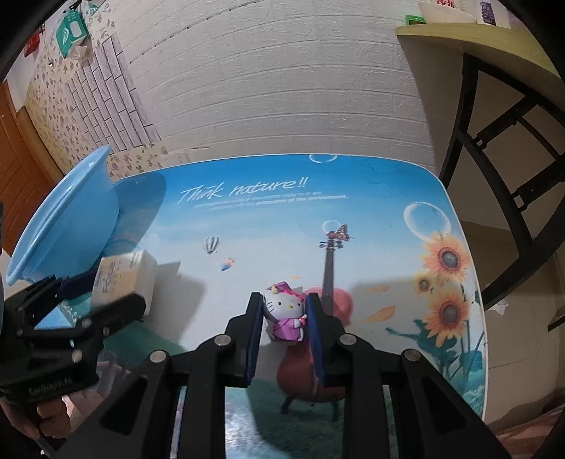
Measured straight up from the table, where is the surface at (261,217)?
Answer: 0 mm.
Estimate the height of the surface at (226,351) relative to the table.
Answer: 60 mm.
